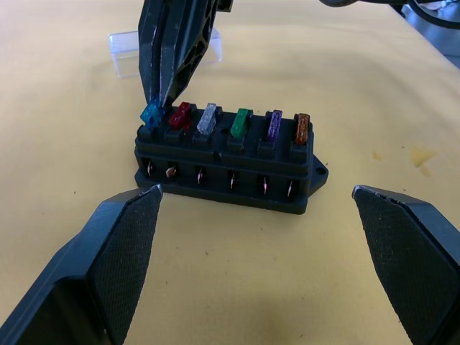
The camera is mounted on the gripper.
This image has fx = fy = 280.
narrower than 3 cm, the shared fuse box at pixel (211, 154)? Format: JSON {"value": false}
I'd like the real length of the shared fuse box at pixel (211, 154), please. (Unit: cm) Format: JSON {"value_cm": 10.8}
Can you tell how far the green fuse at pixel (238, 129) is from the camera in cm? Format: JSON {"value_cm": 14.3}
